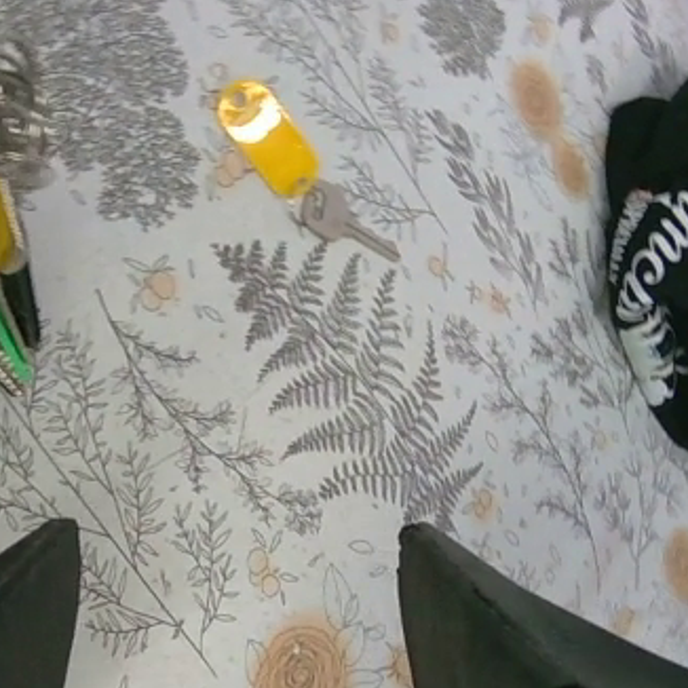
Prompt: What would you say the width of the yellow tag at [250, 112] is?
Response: 2.1 centimetres

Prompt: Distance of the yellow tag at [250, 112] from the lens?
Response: 31.3 centimetres

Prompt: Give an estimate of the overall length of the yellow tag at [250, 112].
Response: 4.8 centimetres

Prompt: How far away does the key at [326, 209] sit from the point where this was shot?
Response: 33.2 centimetres

